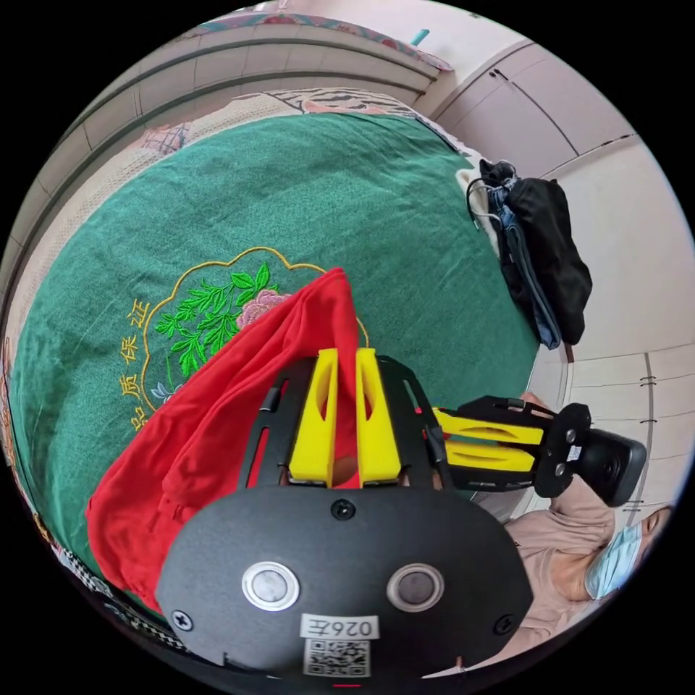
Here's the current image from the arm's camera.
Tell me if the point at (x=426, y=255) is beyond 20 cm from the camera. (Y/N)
Y.
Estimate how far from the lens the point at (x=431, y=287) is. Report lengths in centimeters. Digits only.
28
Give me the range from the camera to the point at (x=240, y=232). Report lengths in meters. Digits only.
0.19
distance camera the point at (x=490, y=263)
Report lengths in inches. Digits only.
14
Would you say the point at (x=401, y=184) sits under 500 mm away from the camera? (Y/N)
Y.
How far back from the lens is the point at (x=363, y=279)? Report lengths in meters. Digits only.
0.24
